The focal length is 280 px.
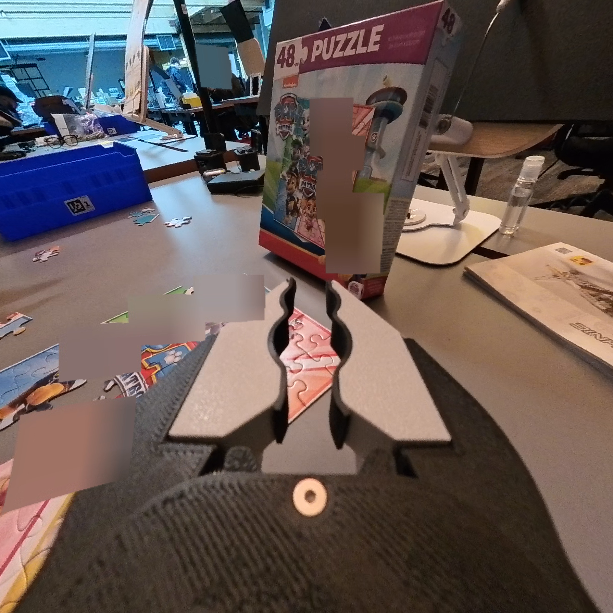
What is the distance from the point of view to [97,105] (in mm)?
1636

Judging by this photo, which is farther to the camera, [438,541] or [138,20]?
[138,20]

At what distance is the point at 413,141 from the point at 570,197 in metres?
2.102

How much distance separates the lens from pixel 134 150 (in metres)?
0.576

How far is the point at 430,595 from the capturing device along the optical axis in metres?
0.039

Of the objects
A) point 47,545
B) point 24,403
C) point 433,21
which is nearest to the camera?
point 47,545

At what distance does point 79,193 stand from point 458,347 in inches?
27.60

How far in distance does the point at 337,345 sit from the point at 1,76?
7336mm

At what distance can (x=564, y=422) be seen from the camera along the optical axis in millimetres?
170

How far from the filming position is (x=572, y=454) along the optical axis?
15.6 cm

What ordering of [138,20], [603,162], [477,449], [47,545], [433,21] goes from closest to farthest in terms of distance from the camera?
[477,449], [47,545], [433,21], [138,20], [603,162]

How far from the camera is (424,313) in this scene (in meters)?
0.259

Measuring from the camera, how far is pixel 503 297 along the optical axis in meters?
0.257

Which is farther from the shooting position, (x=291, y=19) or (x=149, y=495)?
(x=291, y=19)

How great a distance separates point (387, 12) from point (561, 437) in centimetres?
37.6

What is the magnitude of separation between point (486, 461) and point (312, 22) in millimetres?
462

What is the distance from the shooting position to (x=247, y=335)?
95 mm

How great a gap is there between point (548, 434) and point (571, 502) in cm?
3.6

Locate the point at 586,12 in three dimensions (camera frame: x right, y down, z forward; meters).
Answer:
(0.170, -0.177, 0.164)

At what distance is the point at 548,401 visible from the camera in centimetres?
18.1

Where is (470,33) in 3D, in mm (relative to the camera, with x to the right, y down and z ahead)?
(126, -208, 209)

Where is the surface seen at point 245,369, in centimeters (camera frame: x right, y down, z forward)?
(-1.8, 1.9, 8.1)

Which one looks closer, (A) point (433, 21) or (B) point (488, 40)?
(A) point (433, 21)
